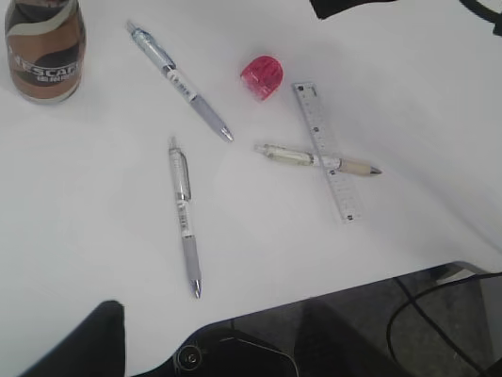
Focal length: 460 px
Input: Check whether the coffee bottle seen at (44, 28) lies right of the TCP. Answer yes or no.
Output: no
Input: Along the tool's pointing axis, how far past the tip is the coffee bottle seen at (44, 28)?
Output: 0.23 m
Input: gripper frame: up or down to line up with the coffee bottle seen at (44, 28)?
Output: up
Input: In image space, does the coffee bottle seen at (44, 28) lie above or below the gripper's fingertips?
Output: above
